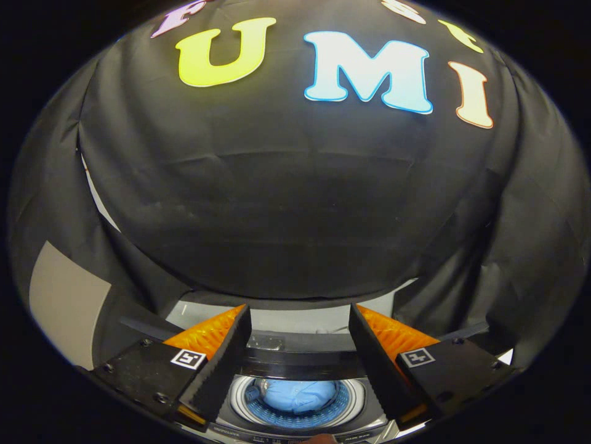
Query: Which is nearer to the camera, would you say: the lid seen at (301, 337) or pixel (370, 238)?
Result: the lid seen at (301, 337)
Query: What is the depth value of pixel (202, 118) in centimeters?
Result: 50.1 centimeters
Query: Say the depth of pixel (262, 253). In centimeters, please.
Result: 84.4 centimeters
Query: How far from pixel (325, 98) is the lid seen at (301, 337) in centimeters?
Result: 64.9 centimeters
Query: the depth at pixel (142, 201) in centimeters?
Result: 63.8 centimeters
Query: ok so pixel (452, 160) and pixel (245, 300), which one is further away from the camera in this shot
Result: pixel (245, 300)
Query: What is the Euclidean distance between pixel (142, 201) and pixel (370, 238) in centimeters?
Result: 93.7 centimeters
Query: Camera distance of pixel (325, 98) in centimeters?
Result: 45.5 centimeters
